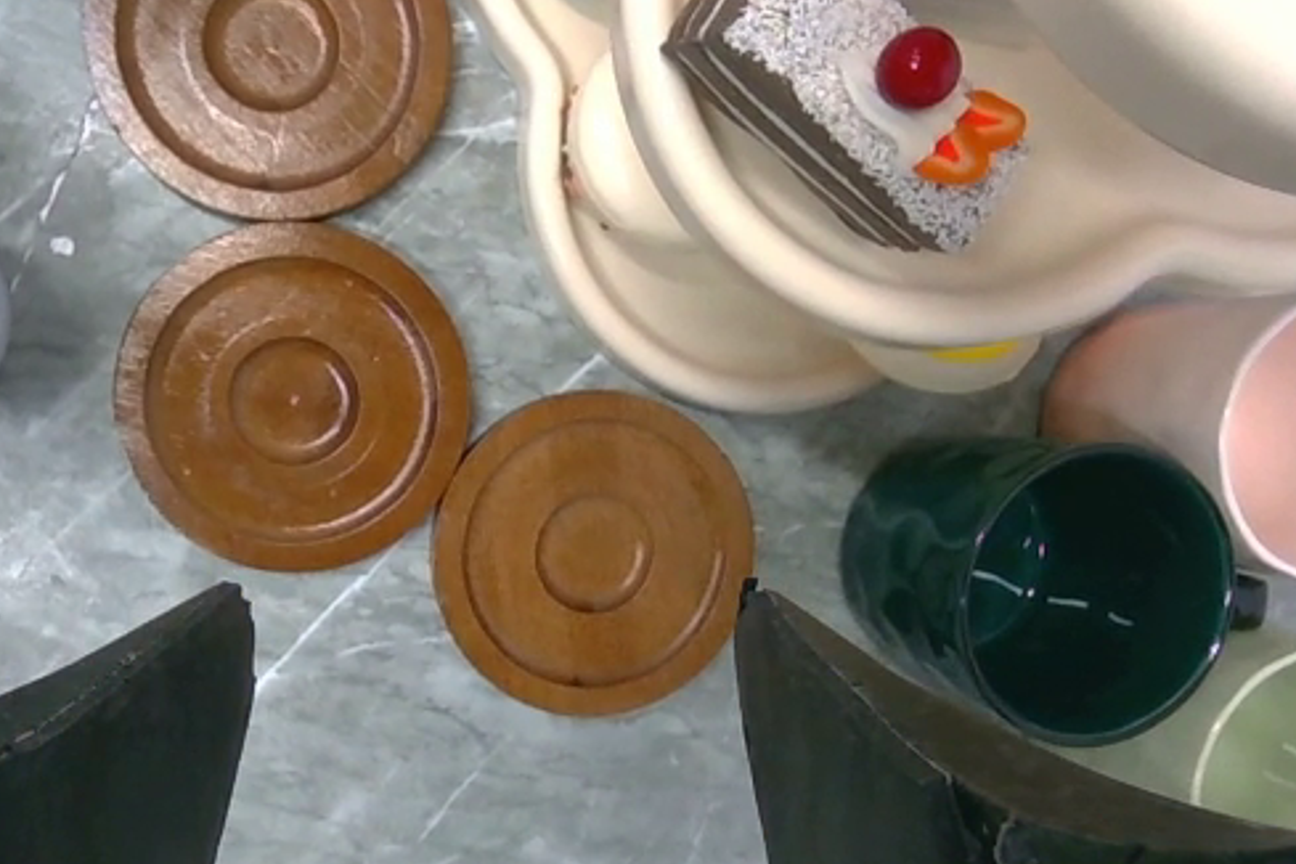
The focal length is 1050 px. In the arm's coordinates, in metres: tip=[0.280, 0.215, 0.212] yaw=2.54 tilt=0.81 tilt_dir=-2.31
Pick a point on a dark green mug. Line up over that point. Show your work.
Dark green mug: at (1058, 584)
Where the gripper would land: (435, 493)
Gap right in the image ≈ 0.217 m
Gap up in the image ≈ -0.034 m
Image right, in the arm's axes = (cos(yaw), sin(yaw)) = (cos(2.54), sin(2.54)) = (-0.824, 0.566)
Image up, in the arm's axes = (-sin(yaw), cos(yaw)) = (-0.566, -0.824)
Move = gap right × image right + gap up × image up = 0.217 × (-0.824, 0.566) + (-0.034) × (-0.566, -0.824) = (-0.160, 0.151) m
Goal = tip + move = (0.280, 0.215) + (-0.160, 0.151) = (0.120, 0.366) m
Distance to move = √((-0.160)² + 0.151²) = 0.220 m
Lined up already (within 0.02 m)? 0.220 ≥ 0.02, so no
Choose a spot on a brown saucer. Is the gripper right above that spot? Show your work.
Brown saucer: at (594, 544)
Where the gripper would land: (435, 493)
Gap right in the image ≈ 0.053 m
Gap up in the image ≈ -0.018 m
Image right, in the arm's axes = (cos(yaw), sin(yaw)) = (cos(2.54), sin(2.54)) = (-0.824, 0.566)
Image up, in the arm's axes = (-sin(yaw), cos(yaw)) = (-0.566, -0.824)
Move = gap right × image right + gap up × image up = 0.053 × (-0.824, 0.566) + (-0.018) × (-0.566, -0.824) = (-0.033, 0.045) m
Goal = tip + move = (0.280, 0.215) + (-0.033, 0.045) = (0.247, 0.260) m
Distance to move = √((-0.033)² + 0.045²) = 0.056 m
Lined up (within 0.02 m)? 0.056 ≥ 0.02, so no
